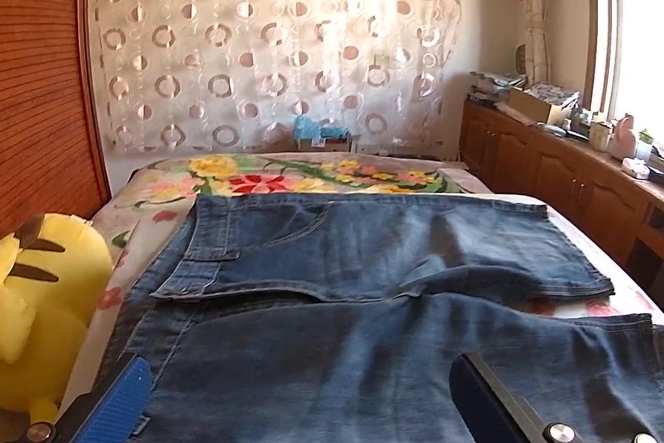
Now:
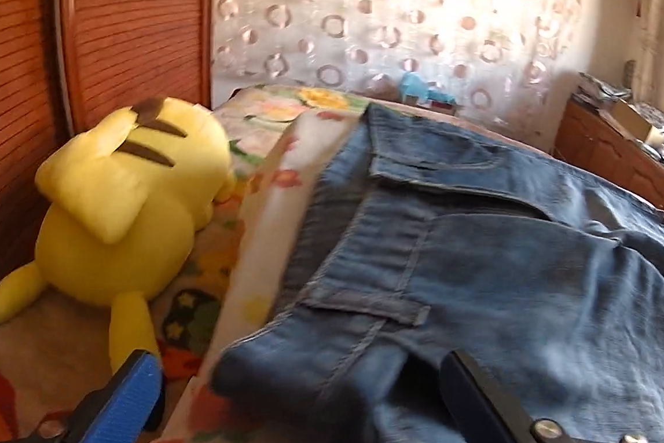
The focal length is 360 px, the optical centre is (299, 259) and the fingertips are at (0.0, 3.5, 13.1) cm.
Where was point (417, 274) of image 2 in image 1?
[158, 387]
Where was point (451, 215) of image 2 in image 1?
[204, 322]
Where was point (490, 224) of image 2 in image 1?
[237, 325]
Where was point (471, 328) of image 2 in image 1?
[177, 433]
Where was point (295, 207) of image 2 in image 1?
[109, 327]
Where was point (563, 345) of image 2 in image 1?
[299, 431]
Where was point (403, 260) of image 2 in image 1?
[153, 375]
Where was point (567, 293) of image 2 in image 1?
[304, 380]
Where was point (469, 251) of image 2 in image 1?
[208, 357]
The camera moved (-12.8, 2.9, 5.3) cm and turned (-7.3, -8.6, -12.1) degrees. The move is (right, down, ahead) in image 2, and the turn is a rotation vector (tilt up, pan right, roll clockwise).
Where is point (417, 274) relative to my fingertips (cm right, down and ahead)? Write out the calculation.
In image 1: (158, 387)
Lens distortion: too large to triangulate
Depth: about 17.3 cm
Right of the camera: about 5.9 cm
Down from the camera: about 0.7 cm
From the fingertips = (right, down, depth) - fingertips = (5.9, 0.7, 17.3) - (0.0, 3.5, 13.1) = (5.9, -2.8, 4.2) cm
Between the fingers? no
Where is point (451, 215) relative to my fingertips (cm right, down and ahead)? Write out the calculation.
In image 1: (204, 322)
Lens distortion: too large to triangulate
Depth: about 21.1 cm
Right of the camera: about 9.6 cm
Down from the camera: about -2.8 cm
From the fingertips = (right, down, depth) - fingertips = (9.6, -2.8, 21.1) - (0.0, 3.5, 13.1) = (9.6, -6.3, 8.0) cm
Between the fingers? no
